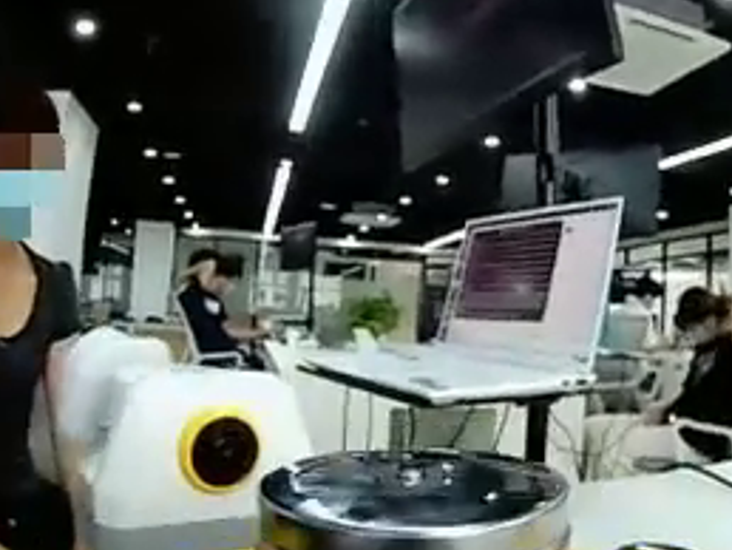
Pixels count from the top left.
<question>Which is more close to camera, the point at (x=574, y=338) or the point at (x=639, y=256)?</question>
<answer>The point at (x=574, y=338).</answer>
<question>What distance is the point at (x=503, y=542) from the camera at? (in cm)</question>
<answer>8.9 cm.</answer>
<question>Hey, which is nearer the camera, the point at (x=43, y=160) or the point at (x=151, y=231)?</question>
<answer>The point at (x=43, y=160).</answer>
